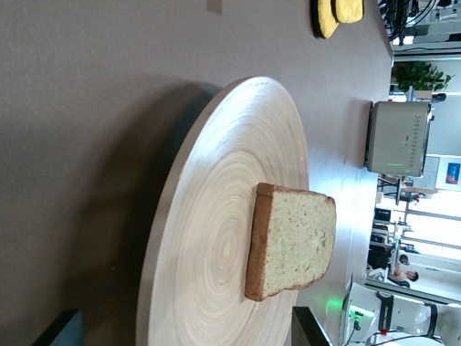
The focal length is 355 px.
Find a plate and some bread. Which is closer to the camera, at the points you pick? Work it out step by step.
Plate: at (191, 305), depth ≈ 26.5 cm
Bread: at (290, 250), depth ≈ 38.0 cm
Depths: 26.5 < 38.0
Closer: plate
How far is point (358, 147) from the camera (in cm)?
108.8
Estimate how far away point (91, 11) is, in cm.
17.3
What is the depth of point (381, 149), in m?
1.19
